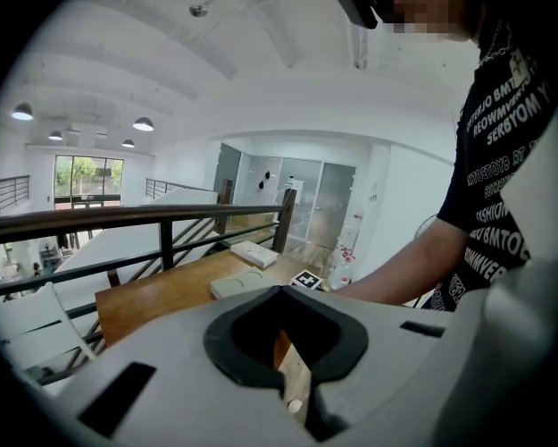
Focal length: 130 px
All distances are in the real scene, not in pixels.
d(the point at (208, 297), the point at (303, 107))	2.6 m
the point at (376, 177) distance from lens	2.1 m
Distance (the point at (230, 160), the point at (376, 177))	3.9 m
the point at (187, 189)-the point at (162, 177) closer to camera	the point at (187, 189)
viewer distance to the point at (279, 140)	4.1 m
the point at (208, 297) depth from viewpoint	0.5 m
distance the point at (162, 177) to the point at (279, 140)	4.7 m
